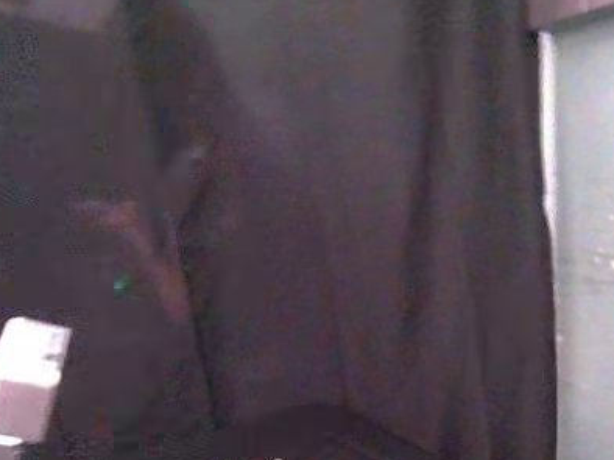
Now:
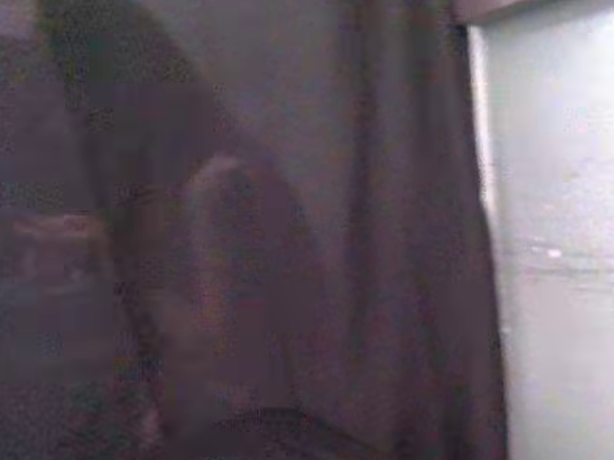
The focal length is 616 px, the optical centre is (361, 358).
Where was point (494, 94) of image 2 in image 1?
[562, 100]
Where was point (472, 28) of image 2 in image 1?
[544, 35]
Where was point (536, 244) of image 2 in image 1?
[597, 254]
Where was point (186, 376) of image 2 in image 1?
[240, 368]
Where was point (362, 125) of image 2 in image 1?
[427, 127]
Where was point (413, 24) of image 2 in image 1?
[484, 27]
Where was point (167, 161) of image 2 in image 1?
[235, 157]
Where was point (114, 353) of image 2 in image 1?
[174, 342]
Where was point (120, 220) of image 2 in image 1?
[187, 213]
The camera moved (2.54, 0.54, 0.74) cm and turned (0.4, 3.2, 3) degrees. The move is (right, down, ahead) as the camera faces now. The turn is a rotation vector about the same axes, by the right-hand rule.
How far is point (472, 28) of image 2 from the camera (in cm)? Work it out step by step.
Match in image 1: (544, 35)
Lens distortion: small
Corrected for the turn = (544, 35) rotated by (-0.4, -3.2, -3) degrees = (490, 37)
Shift in x = 490 - 472 = 18 px
Pixels from centre = 490 - 361 = 129 px
Depth = (focal length × move right - pixels from centre × move ahead) / shift = (616 × 2.54 - 129 × 0.74) / 18 = (1564.64 - 95.46) / 18 = 1469.18 / 18 = 81.6 cm
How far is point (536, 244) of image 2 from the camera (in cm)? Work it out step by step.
Match in image 1: (597, 254)
Lens distortion: small
Corrected for the turn = (597, 254) rotated by (-0.4, -3.2, -3) degrees = (553, 249)
Shift in x = 553 - 536 = 17 px
Pixels from centre = 553 - 361 = 192 px
Depth = (focal length × move right - pixels from centre × move ahead) / shift = (616 × 2.54 - 192 × 0.74) / 17 = (1564.64 - 142.08) / 17 = 1422.56 / 17 = 83.7 cm
